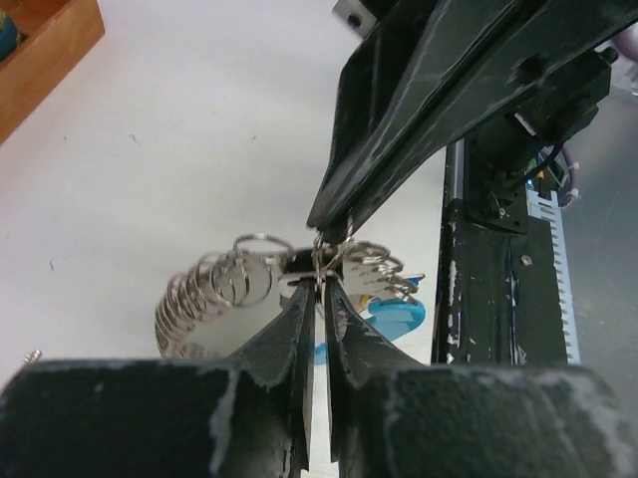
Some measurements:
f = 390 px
How far back from the lens is the surface at (193,230)? Use centimetres. Number only. 32.9
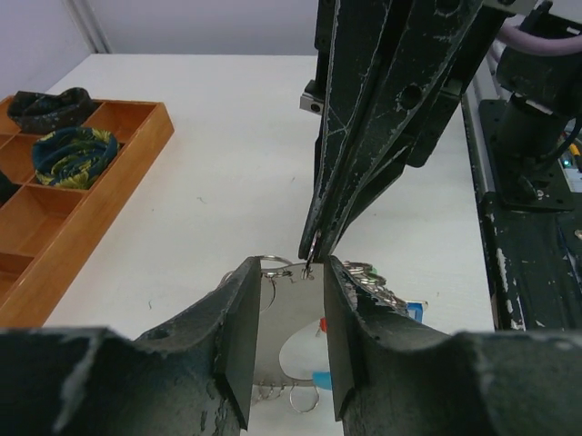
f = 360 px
How far back from the lens is the surface at (373,127)? Use centimetres. Number only. 13.9
